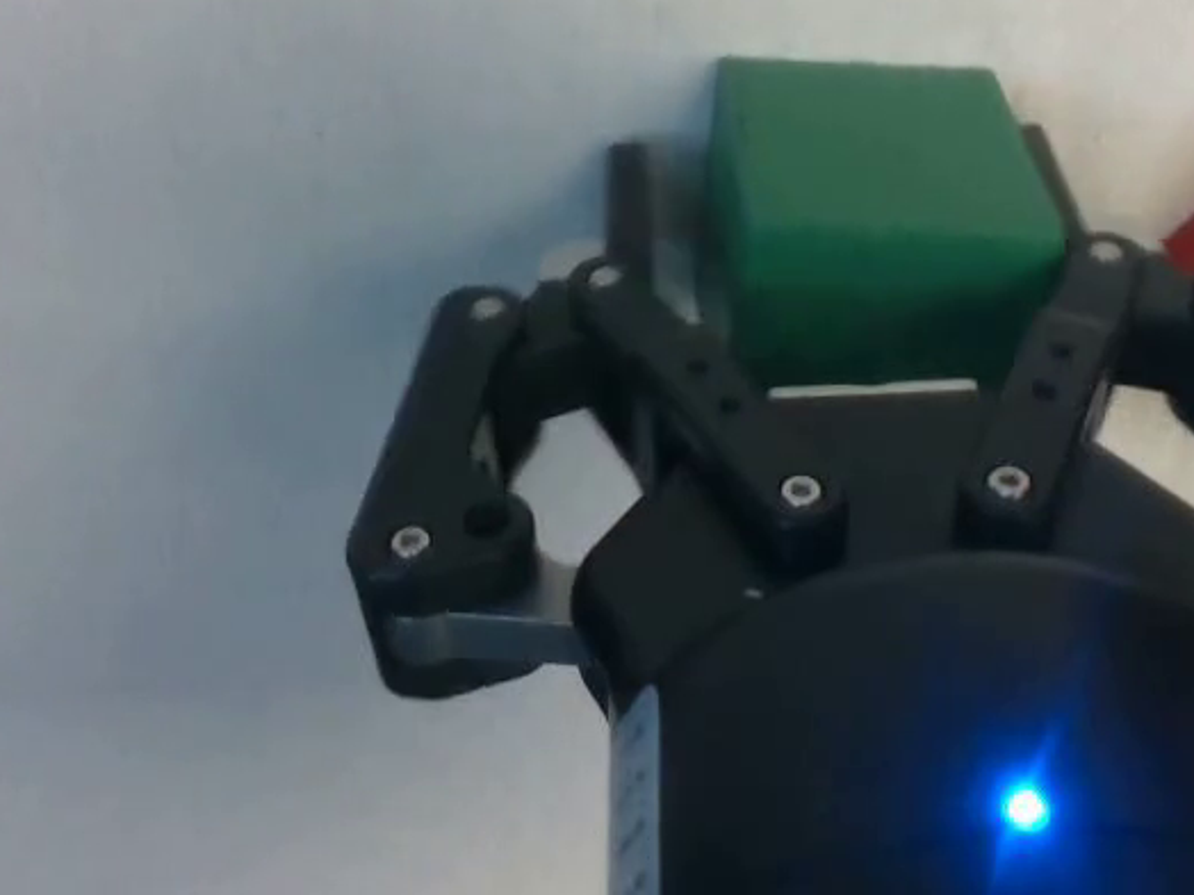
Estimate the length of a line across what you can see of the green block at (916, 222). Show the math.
Real span ≈ 5.8 cm
Opposite edges: (709, 222), (1062, 222)
Span in pixels = 1062 − 709 = 353 px
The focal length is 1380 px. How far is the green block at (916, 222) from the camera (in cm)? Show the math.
Depth = focal length × real span ÷ span in pixels = 1380 × 5.8 ÷ 353 = 22.7 cm
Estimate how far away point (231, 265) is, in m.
0.271
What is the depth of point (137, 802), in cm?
39.4
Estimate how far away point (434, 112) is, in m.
0.250
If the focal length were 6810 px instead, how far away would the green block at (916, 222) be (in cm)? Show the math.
Depth = focal length × real span ÷ span in pixels = 6810 × 5.8 ÷ 353 = 111.9 cm
